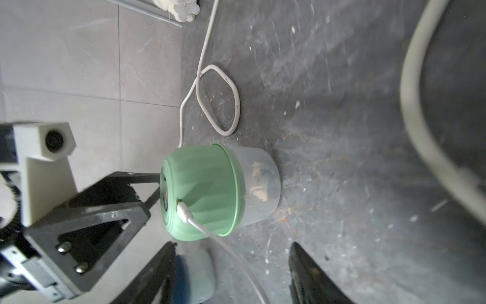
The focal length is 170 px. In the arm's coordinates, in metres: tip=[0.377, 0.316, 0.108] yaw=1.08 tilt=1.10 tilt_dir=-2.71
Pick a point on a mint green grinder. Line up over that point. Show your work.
Mint green grinder: pixel (223, 181)
Spot straight below the gripper: (324, 224)
Gap right in the picture ≈ -0.049 m
Gap up in the picture ≈ 0.033 m
Picture right, in the arm's axes = (cos(yaw), sin(yaw)) = (cos(1.08), sin(1.08)) = (0.471, 0.882)
Picture up, in the arm's axes = (-sin(yaw), cos(yaw)) = (-0.882, 0.471)
Move = gap right * picture right + gap up * picture up = -0.049 * (0.471, 0.882) + 0.033 * (-0.882, 0.471) = (-0.052, -0.028) m
Goal = tip + move = (0.377, 0.316) + (-0.052, -0.028) = (0.325, 0.288) m
Distance to move = sqrt((-0.052)^2 + (-0.028)^2) = 0.059 m
Lined up already (within 0.02 m)? 0.059 >= 0.02, so no
